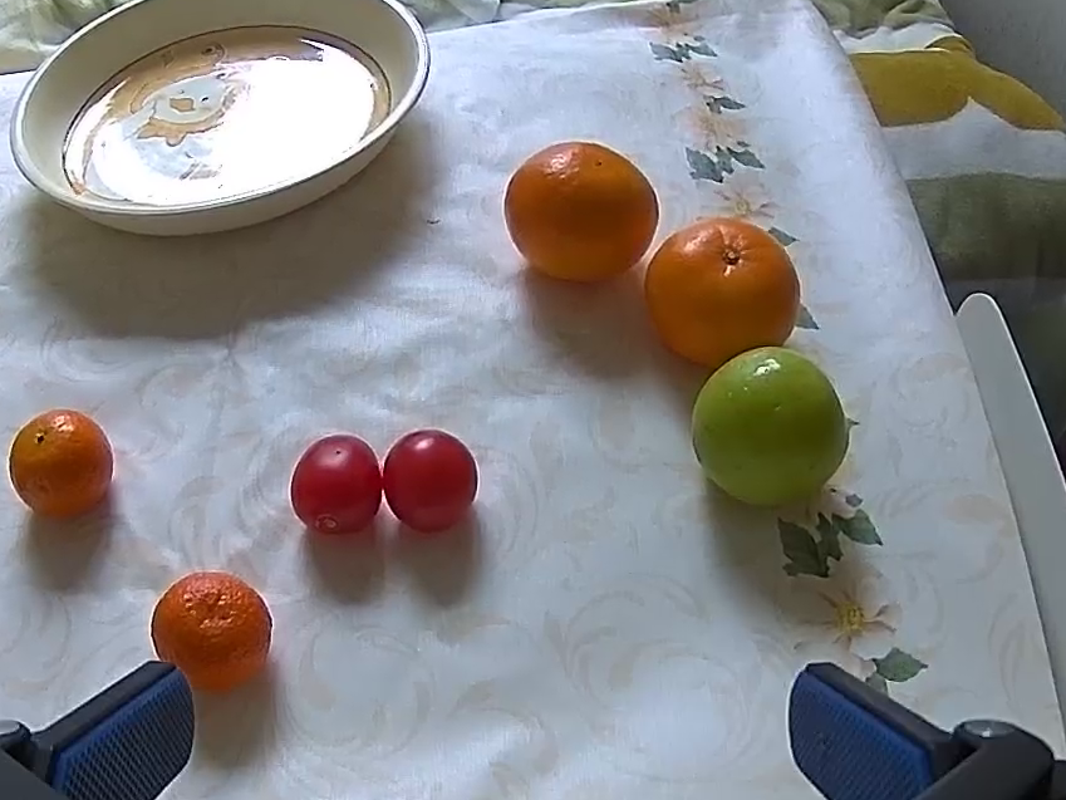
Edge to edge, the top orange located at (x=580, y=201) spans 0.057 m.
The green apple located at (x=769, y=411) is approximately 0.049 m in width.
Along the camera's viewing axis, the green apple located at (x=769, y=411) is 0.279 m out.
